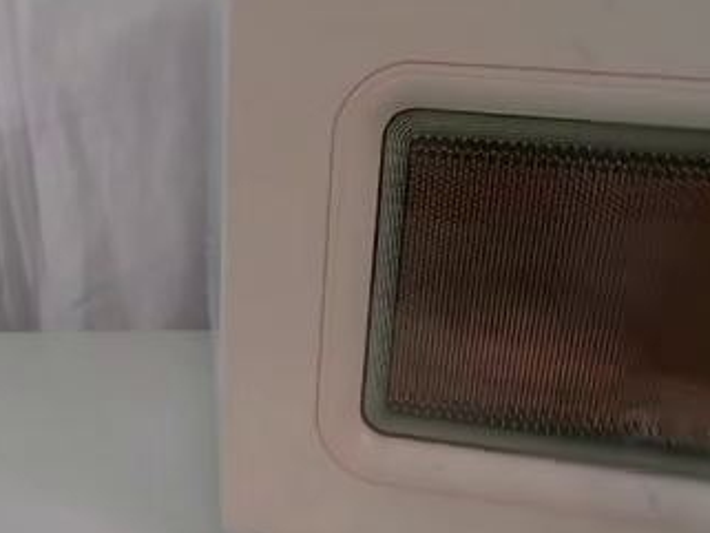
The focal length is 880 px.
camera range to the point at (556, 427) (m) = 0.360
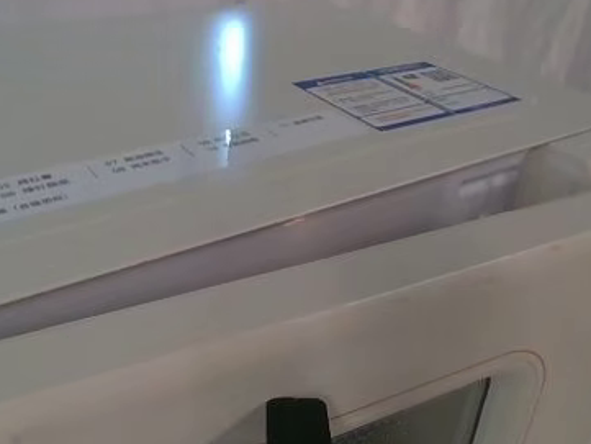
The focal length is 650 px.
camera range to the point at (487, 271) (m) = 0.188
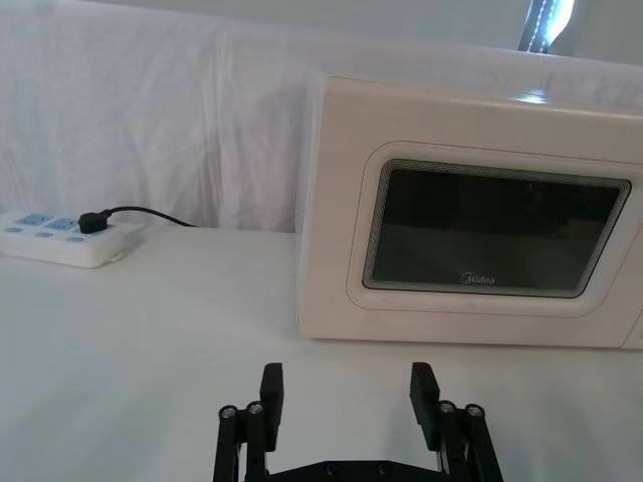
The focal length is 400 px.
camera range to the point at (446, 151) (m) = 0.314
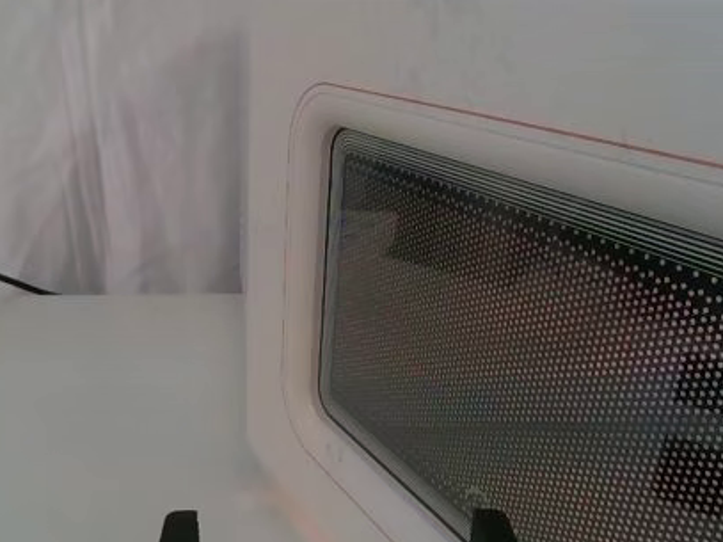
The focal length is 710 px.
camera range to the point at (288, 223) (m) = 0.307
